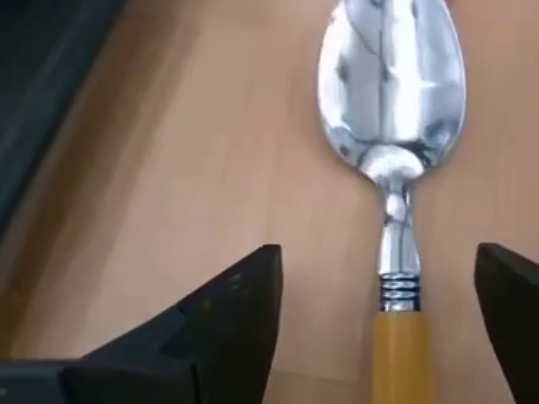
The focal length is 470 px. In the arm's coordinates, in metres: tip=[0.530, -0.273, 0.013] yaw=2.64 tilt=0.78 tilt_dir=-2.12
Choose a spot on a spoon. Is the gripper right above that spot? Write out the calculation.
Spoon: pixel (393, 65)
Spot straight below the gripper: (377, 275)
Error right in the image ≈ 0.005 m
Error up in the image ≈ 0.053 m
Image right, in the arm's axes = (cos(yaw), sin(yaw)) = (cos(2.64), sin(2.64)) = (-0.877, 0.481)
Image up, in the arm's axes = (-sin(yaw), cos(yaw)) = (-0.481, -0.877)
Move = error right × image right + error up × image up = 0.005 × (-0.877, 0.481) + 0.053 × (-0.481, -0.877) = (-0.030, -0.044) m
New position = tip + move = (0.530, -0.273) + (-0.030, -0.044) = (0.500, -0.317) m
Length of the move = √((-0.030)² + (-0.044)²) = 0.053 m
Lined up (within 0.02 m)? 0.053 ≥ 0.02, so no
